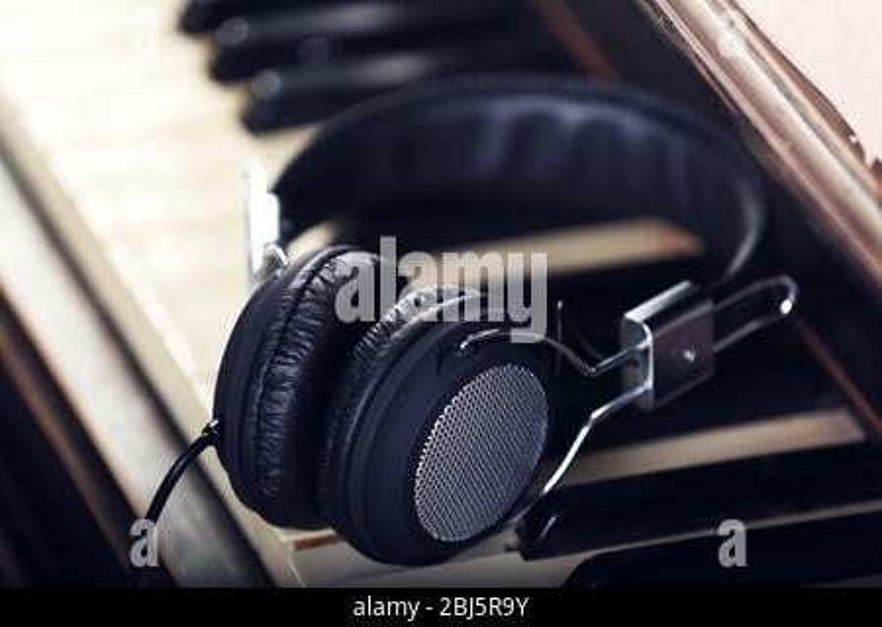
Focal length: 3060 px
Prompt: Given 400 mm, is the headphones at (455,383) nearer the camera than that?
Response: no

Prompt: Estimate how far the headphone ear cup at (287,385) lies from the black cable at (171,482) in the physical scene. [millimeters]
Response: 39 mm

Prompt: Quick one: depth of the black cable at (171,482)? [millimeters]
Response: 736 mm

Prompt: Need depth of the metal mesh grille at (481,453) from the camera. [millimeters]
Response: 743 mm

Prompt: Please report the distance between the lens and the black piano key at (381,77). [millimeters]
Response: 1029 mm

Prompt: am i right that the headband padding at (528,159) is further from camera than the point at (494,475)
Response: yes

